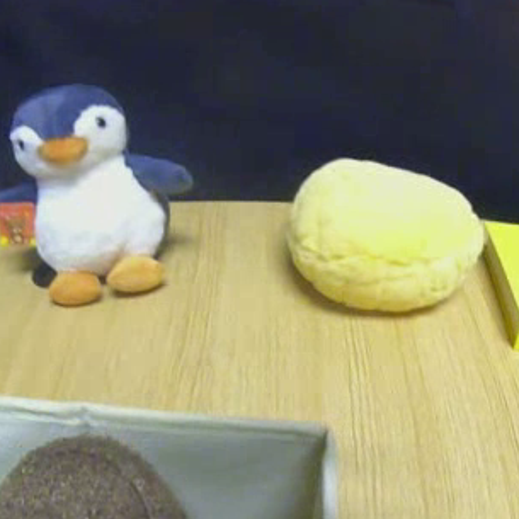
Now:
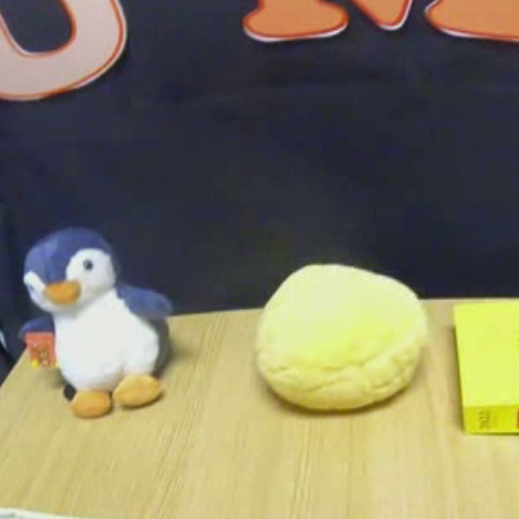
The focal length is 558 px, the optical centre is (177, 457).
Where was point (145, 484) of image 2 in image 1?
[162, 381]
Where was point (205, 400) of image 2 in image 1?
[217, 292]
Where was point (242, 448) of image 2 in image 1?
[277, 345]
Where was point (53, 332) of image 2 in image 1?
[35, 202]
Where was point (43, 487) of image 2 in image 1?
[20, 391]
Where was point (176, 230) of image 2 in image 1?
[162, 118]
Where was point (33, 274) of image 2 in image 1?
[26, 129]
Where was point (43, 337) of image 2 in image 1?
[20, 208]
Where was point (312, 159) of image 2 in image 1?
[342, 58]
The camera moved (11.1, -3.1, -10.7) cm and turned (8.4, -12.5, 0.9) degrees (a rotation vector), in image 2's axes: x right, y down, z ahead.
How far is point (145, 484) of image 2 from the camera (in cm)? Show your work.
In image 1: (162, 381)
Lens distortion: too large to triangulate
Depth by eye: about 53.7 cm
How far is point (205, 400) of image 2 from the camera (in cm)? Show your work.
In image 1: (217, 292)
Lens distortion: too large to triangulate
Depth by eye: about 59.7 cm
